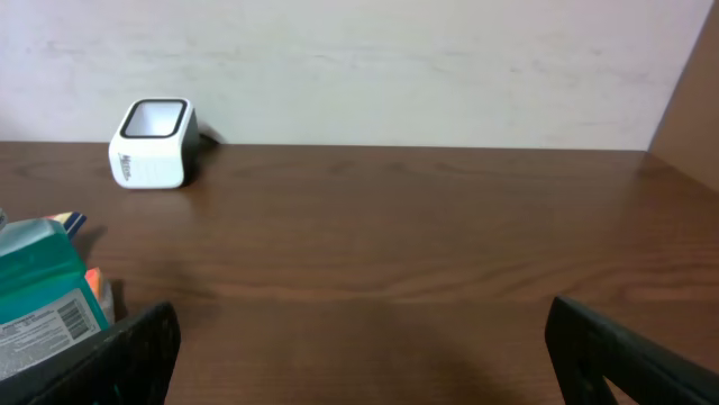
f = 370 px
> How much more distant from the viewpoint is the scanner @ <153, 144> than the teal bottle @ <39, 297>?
Taking the teal bottle @ <39, 297> as the reference, the scanner @ <153, 144> is farther away by 25 centimeters.
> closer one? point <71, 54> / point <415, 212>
From the camera's viewpoint, the closer of point <71, 54> and point <415, 212> is point <415, 212>.
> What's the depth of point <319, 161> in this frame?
Point <319, 161> has a depth from the camera of 55 centimeters.
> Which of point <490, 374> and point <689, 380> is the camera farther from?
Checking point <490, 374> against point <689, 380>, the farther from the camera turns out to be point <490, 374>.
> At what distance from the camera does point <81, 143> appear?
The estimated depth of point <81, 143> from the camera is 58 centimeters.
